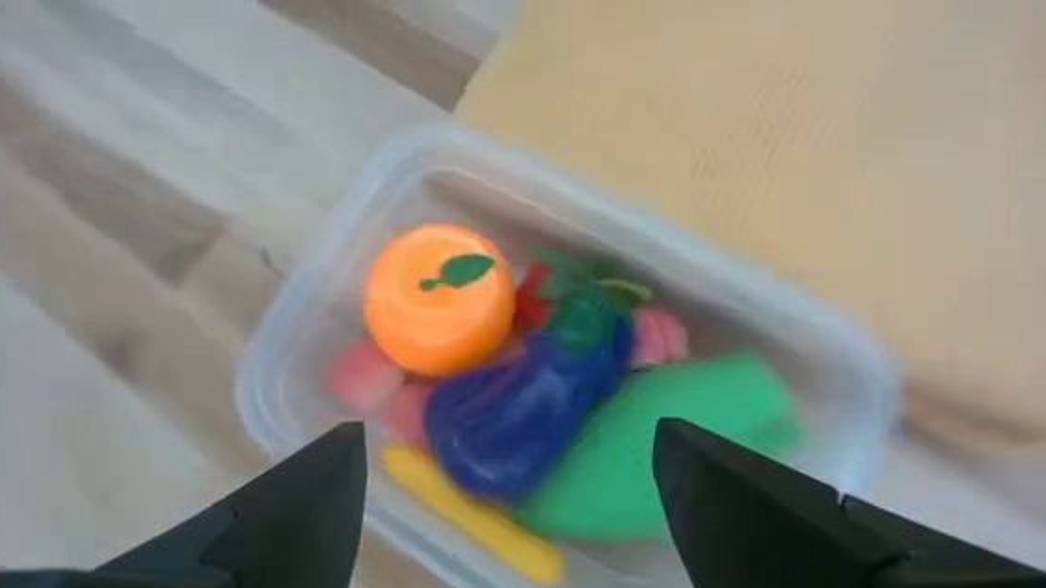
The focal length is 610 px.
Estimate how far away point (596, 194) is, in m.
0.19
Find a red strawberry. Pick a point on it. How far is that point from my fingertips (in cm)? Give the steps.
Where the fingertips would meet: at (513, 443), depth ≈ 10.9 cm
Red strawberry: at (367, 378), depth ≈ 21.5 cm
Ahead = object depth - fingertip depth = 21.5 - 10.9 = 10.6 cm
Right of the fingertips ≈ -4.1 cm
Down from the fingertips ≈ -0.5 cm
Total distance = sqrt(ahead^2 + right^2 + down^2) = sqrt(10.6^2 + (-4.1)^2 + (-0.5)^2) = 11.4 cm
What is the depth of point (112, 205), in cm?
27.5
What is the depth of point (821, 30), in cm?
21.1
